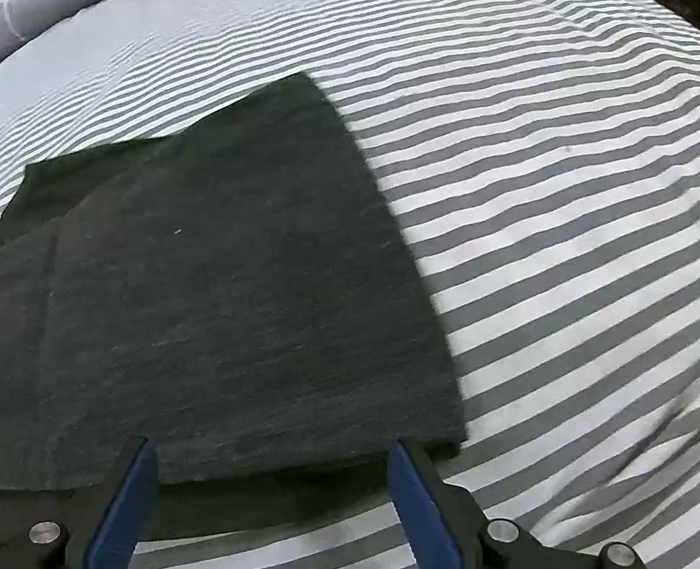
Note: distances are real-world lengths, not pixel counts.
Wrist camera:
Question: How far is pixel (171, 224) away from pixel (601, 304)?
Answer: around 0.194 meters

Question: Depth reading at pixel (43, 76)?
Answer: around 0.420 meters

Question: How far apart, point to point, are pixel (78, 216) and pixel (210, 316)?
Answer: around 0.123 meters

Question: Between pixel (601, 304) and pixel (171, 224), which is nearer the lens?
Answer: pixel (601, 304)

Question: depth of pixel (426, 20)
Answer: around 0.301 meters

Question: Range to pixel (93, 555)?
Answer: around 0.057 meters

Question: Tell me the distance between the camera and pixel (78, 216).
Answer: around 0.216 meters

